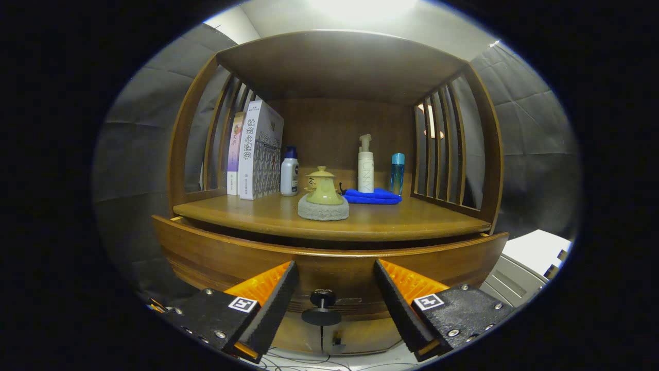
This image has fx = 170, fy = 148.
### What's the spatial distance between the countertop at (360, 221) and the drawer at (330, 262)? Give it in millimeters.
97 millimeters

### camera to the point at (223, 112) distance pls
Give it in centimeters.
28.9 centimeters

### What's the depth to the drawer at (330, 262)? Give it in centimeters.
14.5 centimeters

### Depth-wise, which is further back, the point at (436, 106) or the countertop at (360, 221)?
the point at (436, 106)

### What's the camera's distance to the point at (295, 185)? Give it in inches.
16.0 inches

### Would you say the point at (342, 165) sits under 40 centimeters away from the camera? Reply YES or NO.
NO

